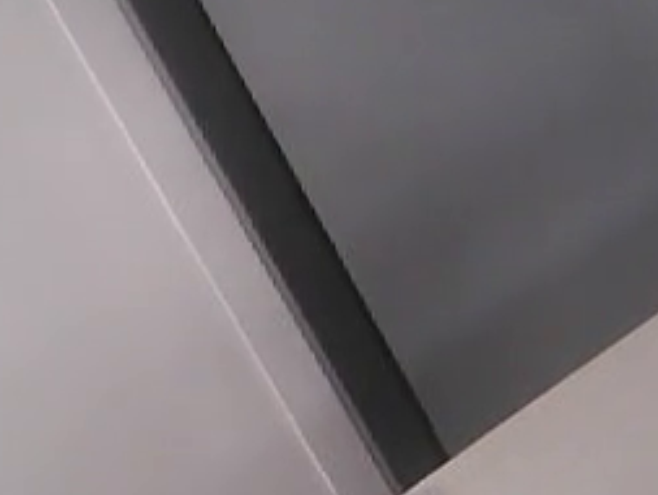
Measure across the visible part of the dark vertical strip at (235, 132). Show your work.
Physical size ≈ 6.3 cm
Opposite edges: (203, 150), (262, 118)
Apparent size = √((262 − 203)² + (150 − 118)²) = 67 px
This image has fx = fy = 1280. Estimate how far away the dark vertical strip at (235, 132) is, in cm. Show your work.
Distance from the camera = focal length × physical size ÷ apparent size = 1280 × 6.3 ÷ 67 = 120.4 cm
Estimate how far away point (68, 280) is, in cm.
122.9
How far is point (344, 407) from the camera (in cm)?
131.8
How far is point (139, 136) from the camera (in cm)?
118.9
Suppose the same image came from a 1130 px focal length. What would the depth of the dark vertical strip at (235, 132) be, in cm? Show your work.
Distance from the camera = focal length × physical size ÷ apparent size = 1130 × 6.3 ÷ 67 = 106.3 cm
